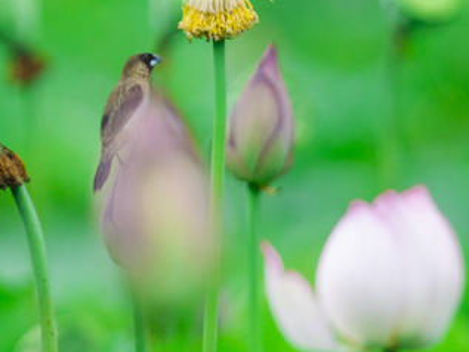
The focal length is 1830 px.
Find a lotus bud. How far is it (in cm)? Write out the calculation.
Position in the image: (159, 206)
Endpoints: (154, 98), (163, 299)
Span in the image = √((163 - 154)² + (299 - 98)²) = 201 px
Actual span ≈ 11.8 cm
Distance from the camera = focal length · actual span / span in the image = 1830 · 11.8 / 201 = 107.4 cm
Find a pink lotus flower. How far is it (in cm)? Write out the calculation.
Position in the image: (373, 280)
Endpoints: (280, 327), (456, 238)
Span in the image = √((456 - 280)² + (327 - 238)²) = 197 px
Actual span ≈ 14.6 cm
Distance from the camera = focal length · actual span / span in the image = 1830 · 14.6 / 197 = 135.6 cm
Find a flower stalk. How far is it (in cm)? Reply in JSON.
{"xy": [48, 345], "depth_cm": 122.9}
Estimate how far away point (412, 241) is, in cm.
134.6
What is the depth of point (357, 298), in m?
1.35
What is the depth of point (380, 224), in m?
1.36
